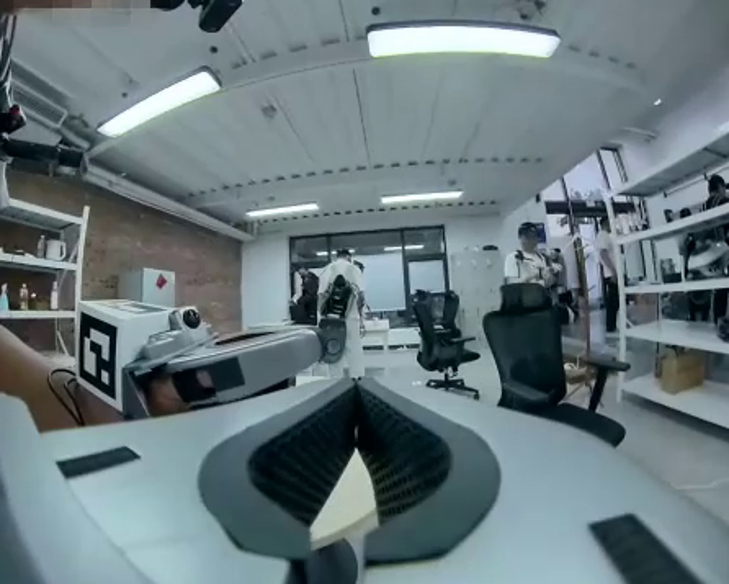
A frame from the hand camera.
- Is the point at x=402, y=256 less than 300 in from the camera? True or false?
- true
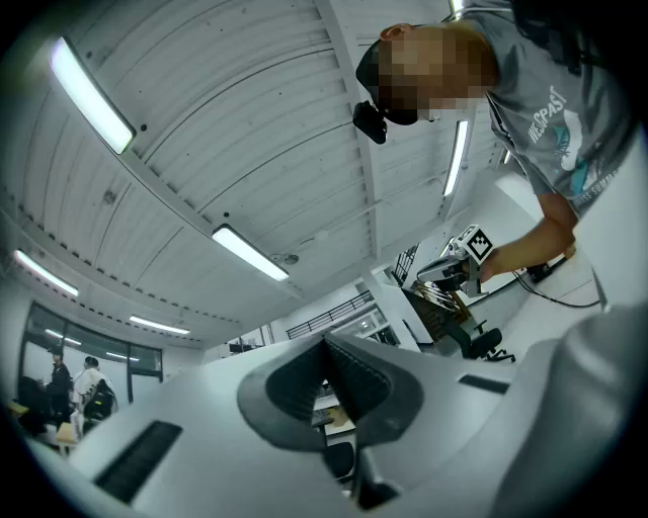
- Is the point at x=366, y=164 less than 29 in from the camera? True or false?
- false
